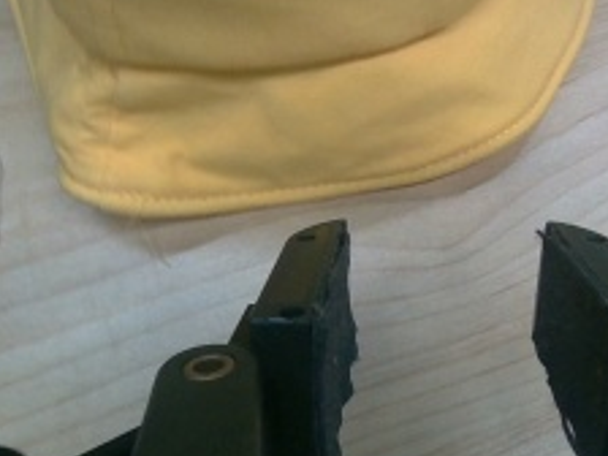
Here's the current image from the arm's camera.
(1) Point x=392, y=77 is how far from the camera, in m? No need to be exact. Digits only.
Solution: 0.15
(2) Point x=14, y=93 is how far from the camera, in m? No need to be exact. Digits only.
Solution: 0.19
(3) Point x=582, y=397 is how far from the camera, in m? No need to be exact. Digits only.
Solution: 0.08
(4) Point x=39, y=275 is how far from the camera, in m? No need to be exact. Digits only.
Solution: 0.17
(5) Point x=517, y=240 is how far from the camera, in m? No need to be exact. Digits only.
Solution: 0.16
